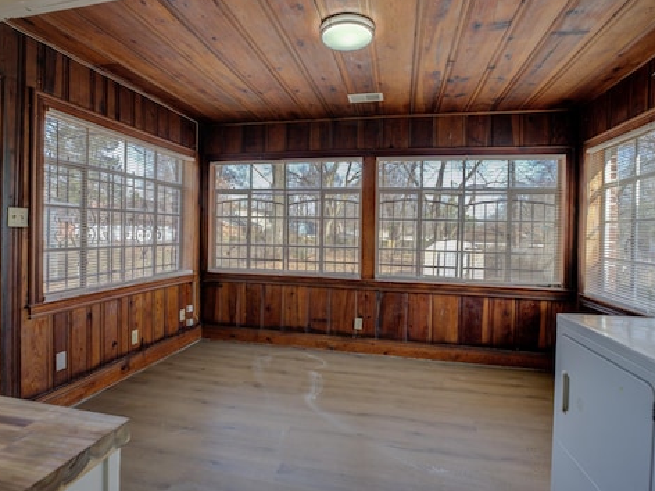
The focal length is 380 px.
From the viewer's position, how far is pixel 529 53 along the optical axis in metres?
2.56

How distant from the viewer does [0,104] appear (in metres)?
2.12

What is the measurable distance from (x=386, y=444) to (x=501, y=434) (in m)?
0.78

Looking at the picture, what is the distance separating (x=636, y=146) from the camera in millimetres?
2845

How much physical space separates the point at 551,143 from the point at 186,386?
155 inches

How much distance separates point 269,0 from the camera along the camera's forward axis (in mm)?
1960

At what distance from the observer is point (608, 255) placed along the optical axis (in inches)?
125

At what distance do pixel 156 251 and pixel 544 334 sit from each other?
3.83 meters

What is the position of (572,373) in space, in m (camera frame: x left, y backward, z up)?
(-1.09, -1.78, -0.57)

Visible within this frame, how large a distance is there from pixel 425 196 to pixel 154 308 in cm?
290

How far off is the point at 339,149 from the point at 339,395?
242cm

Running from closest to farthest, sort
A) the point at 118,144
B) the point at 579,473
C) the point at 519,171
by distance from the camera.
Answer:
the point at 579,473
the point at 118,144
the point at 519,171

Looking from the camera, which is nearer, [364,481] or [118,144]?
[364,481]

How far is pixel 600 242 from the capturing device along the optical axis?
330 centimetres

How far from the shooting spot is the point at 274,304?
4259mm

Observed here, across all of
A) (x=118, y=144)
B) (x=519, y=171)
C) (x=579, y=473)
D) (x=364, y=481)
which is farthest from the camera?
(x=519, y=171)

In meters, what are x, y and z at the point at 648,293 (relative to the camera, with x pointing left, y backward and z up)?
(-2.14, -2.66, -0.31)

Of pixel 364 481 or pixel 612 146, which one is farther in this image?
pixel 612 146

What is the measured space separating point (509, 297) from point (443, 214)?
102 cm

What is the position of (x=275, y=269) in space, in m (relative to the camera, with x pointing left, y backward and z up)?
(0.60, -4.32, -0.27)

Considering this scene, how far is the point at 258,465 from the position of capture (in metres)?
2.14

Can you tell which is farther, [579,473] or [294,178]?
[294,178]

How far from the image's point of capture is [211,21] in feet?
7.03
